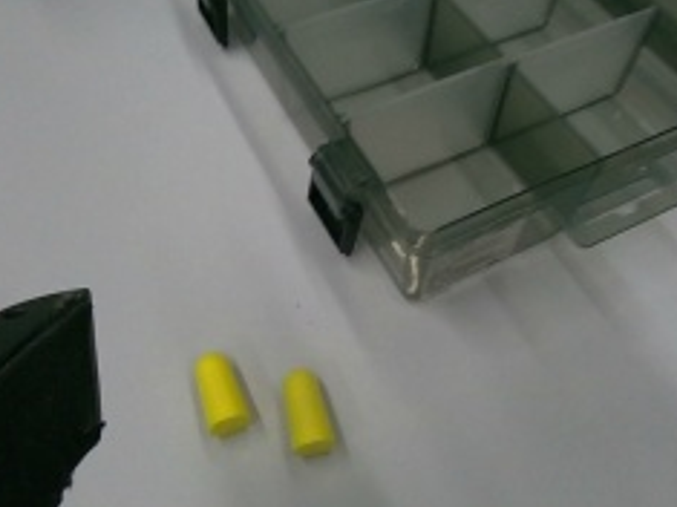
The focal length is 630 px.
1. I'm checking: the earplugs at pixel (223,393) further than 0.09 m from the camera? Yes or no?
Yes
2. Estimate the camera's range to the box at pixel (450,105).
0.212 m
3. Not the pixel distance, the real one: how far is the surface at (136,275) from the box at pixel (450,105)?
0.121 m
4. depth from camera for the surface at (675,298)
0.209 m
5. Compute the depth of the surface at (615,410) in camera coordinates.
0.188 m
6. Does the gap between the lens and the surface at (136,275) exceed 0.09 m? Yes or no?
Yes
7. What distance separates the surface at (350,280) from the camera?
0.212 m
